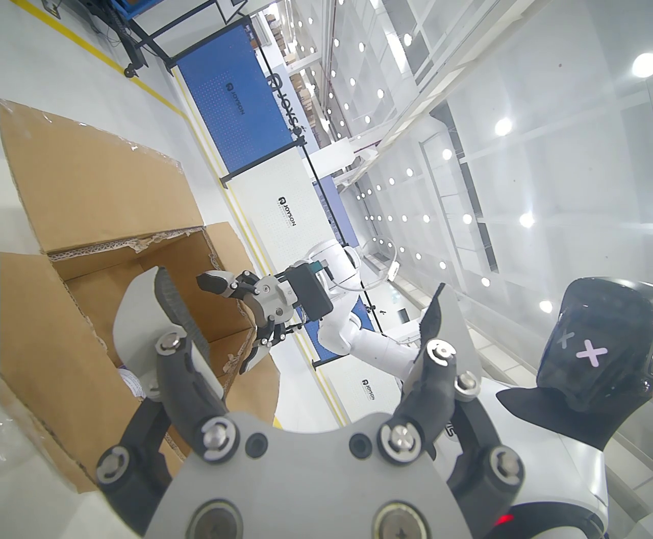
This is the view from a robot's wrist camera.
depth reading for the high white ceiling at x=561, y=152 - 10.8 feet
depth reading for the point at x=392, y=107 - 18.2 feet
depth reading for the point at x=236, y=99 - 9.3 feet
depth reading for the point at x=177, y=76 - 9.3 feet
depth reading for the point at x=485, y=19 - 9.7 feet
